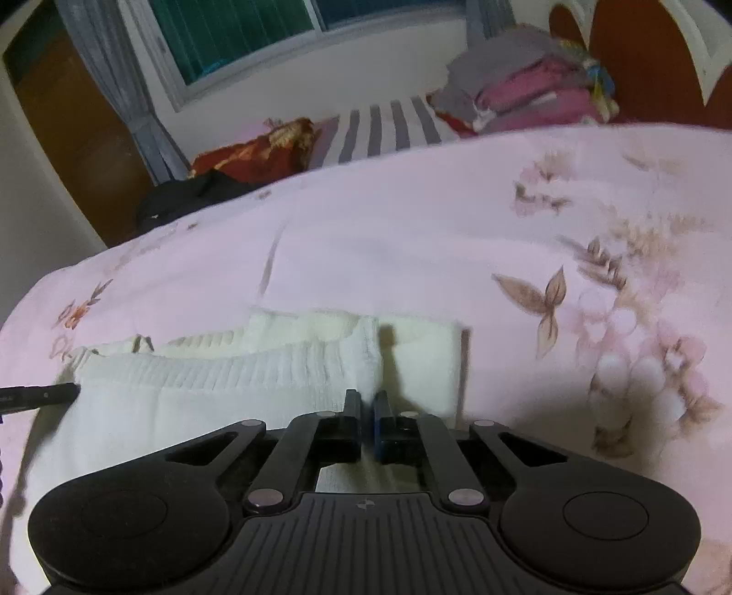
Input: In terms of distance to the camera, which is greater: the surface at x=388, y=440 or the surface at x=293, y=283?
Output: surface at x=293, y=283
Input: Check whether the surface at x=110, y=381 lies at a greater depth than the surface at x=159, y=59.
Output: No.
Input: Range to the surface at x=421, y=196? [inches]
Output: 10.8
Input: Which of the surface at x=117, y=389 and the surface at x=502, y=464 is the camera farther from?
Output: surface at x=117, y=389
